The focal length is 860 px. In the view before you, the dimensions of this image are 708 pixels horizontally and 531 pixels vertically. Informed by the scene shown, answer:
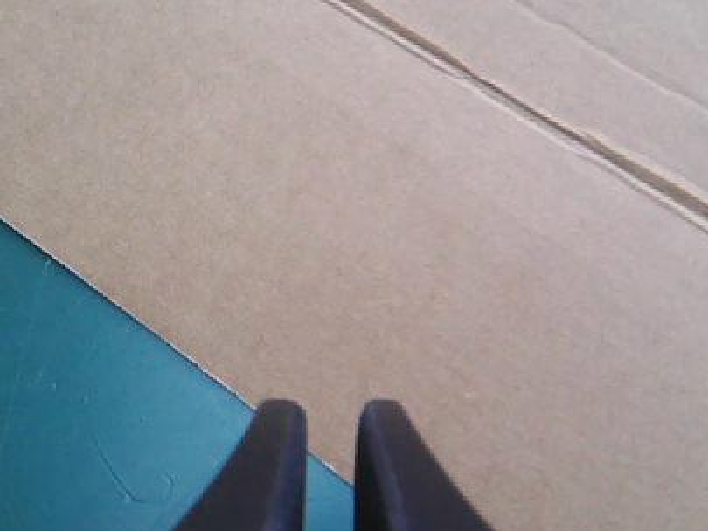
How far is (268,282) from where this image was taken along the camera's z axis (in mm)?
224

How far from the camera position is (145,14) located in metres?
0.25

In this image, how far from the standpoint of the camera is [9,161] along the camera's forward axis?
0.23 metres

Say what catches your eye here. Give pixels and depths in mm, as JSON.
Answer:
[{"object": "lid", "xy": [462, 172], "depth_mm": 234}]

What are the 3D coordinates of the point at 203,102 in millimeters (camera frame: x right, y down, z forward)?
(-42, -46, 240)

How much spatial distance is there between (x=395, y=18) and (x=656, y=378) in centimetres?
12.1

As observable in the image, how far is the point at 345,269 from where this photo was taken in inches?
8.86

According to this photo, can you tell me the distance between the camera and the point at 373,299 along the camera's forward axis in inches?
8.76

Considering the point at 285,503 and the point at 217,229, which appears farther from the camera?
the point at 217,229

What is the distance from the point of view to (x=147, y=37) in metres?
0.25

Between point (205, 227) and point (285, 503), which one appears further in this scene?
point (205, 227)

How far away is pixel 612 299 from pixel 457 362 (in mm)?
43

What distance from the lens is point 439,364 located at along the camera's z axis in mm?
218

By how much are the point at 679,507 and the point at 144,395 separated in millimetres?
130

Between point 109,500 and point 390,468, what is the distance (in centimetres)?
12.9

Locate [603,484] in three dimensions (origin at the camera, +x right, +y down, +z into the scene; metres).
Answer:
(0.059, 0.052, 0.210)

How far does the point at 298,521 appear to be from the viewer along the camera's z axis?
0.335 feet

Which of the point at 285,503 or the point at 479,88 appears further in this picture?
the point at 479,88
